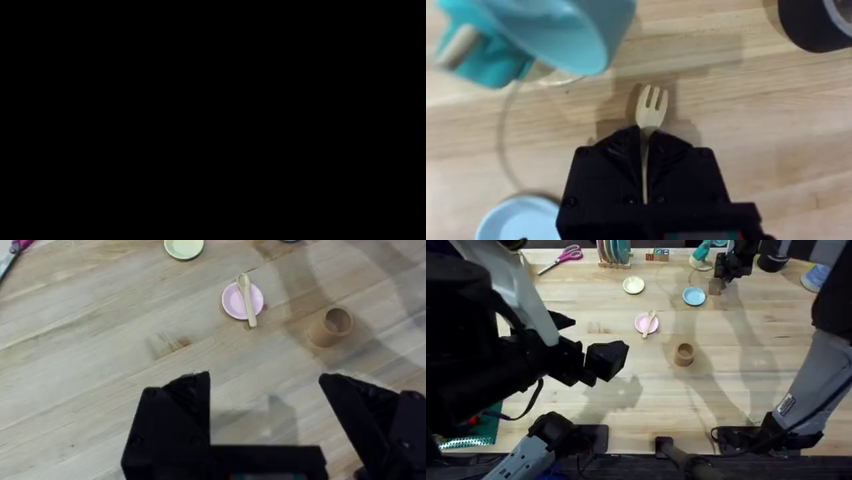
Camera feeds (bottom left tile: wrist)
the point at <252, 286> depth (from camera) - 18.4 inches
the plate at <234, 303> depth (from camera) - 18.3 inches
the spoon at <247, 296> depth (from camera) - 18.2 inches
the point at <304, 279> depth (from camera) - 19.2 inches
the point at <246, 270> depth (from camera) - 19.2 inches
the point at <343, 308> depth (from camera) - 16.1 inches
